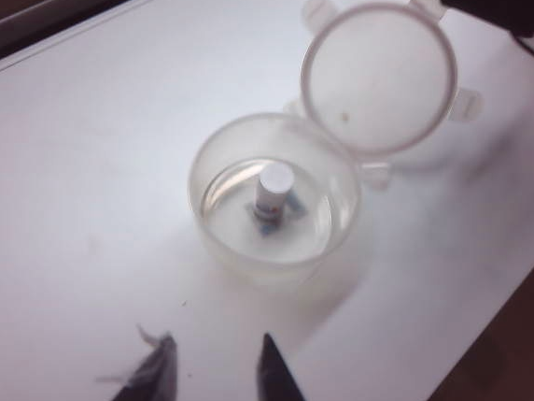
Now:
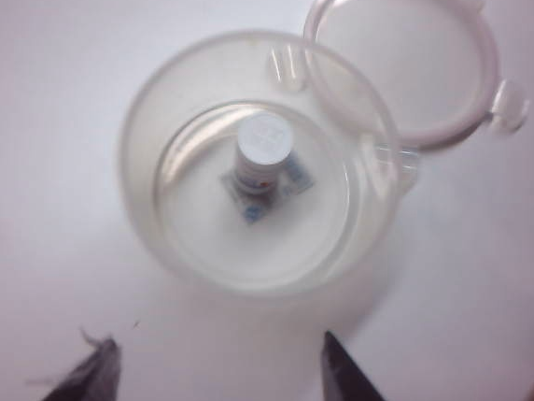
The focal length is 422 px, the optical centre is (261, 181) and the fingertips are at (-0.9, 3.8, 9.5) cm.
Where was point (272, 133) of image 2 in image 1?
[281, 174]
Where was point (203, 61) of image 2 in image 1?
[240, 129]
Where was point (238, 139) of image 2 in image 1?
[260, 178]
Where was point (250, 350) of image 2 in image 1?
[264, 321]
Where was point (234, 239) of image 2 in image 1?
[253, 247]
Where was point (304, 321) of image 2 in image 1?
[301, 302]
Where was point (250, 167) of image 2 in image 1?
[267, 196]
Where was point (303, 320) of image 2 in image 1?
[300, 301]
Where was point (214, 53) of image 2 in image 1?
[247, 125]
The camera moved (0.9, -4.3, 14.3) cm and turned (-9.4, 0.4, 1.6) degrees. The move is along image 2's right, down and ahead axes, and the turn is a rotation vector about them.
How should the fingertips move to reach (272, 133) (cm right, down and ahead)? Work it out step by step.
Match in image 1: (281, 174)
Lens distortion: small
With the camera's turn undone = (281, 174) rotated by (9.4, -0.4, -1.6) degrees = (277, 103)
Parallax in y = 103 - 133 = -30 px
Pixels from centre = 103 - 181 = -78 px
Depth = (focal length * move down - pixels from centre * move ahead) / parallax = (422 * (-4.3) - (-78) * 14.3) / (-30) = (-1814.6 - (-1115.4)) / (-30) = -699.2 / (-30) = 23.3 cm
Right of the camera = (x - centre x) * depth / focal length = (272 - 261) * 23.3 / 422 = 0.6 cm
Down from the camera = (y - centre y) * depth / focal length = (133 - 181) * 23.3 / 422 = -2.7 cm
Offset = (right, down, depth) - fingertips = (0.6, -2.7, 23.3) - (-0.9, 3.8, 9.5) = (1.5, -6.5, 13.8) cm
Between the fingers? no
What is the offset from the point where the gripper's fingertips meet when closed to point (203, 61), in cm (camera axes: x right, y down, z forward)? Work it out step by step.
Match in image 1: (240, 129)
Lens distortion: small
With the camera's turn undone = (240, 129) rotated by (9.4, -0.4, -1.6) degrees = (234, 57)
Parallax in x = 234 - 203 = 31 px
Pixels from centre = 234 - 261 = -27 px
Depth = (focal length * move right - pixels from centre * move ahead) / parallax = (422 * 0.9 - (-27) * 14.3) / 31 = (379.8 - (-386.1)) / 31 = 765.9 / 31 = 24.7 cm
Right of the camera = (x - centre x) * depth / focal length = (203 - 261) * 24.7 / 422 = -3.4 cm
Down from the camera = (y - centre y) * depth / focal length = (61 - 181) * 24.7 / 422 = -7.0 cm
Offset = (right, down, depth) - fingertips = (-3.4, -7.0, 24.7) - (-0.9, 3.8, 9.5) = (-2.5, -10.8, 15.2) cm
Between the fingers? no
